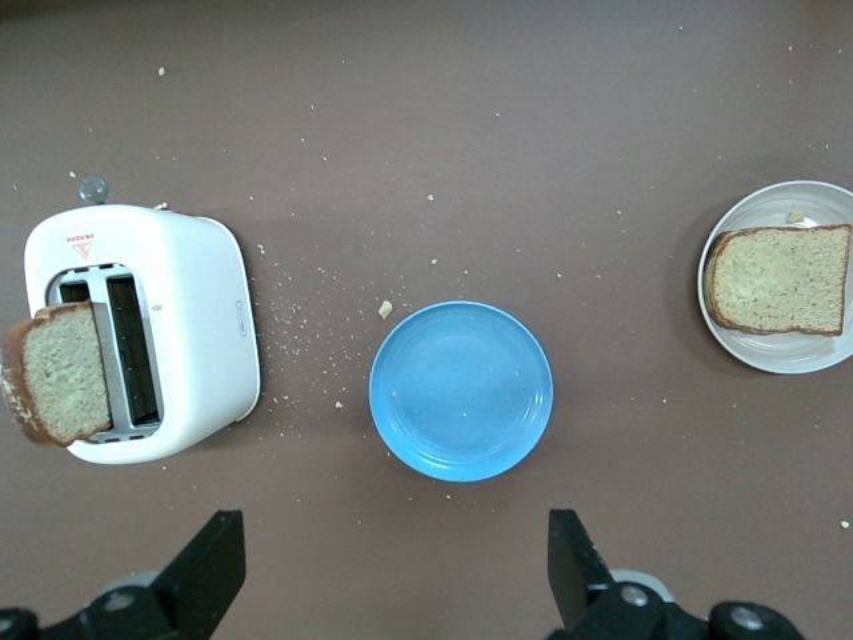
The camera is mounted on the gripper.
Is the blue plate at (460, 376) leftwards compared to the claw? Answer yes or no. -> no
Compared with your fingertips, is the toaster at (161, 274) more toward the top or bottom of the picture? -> top
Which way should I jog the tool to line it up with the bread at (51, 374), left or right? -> left
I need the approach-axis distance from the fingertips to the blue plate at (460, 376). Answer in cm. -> 40.6 cm
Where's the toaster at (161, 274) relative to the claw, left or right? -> left
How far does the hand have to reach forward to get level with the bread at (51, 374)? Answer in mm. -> 220 mm
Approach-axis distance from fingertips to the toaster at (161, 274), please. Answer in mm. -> 267 mm
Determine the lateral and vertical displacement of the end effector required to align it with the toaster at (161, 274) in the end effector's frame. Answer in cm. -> left 21.2 cm and up 8.2 cm
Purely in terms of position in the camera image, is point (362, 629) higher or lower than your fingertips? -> lower
